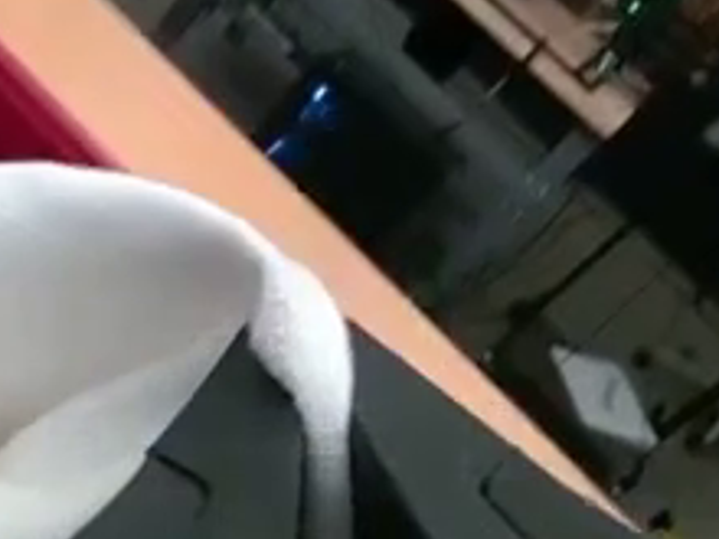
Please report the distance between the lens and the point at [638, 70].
3.29m
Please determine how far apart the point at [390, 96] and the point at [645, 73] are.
0.85m
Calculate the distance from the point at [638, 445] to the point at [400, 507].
3.40m
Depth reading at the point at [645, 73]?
3.29m
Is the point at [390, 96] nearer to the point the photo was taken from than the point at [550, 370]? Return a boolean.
true
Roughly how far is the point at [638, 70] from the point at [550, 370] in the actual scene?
0.94m
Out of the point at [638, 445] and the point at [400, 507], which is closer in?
the point at [400, 507]
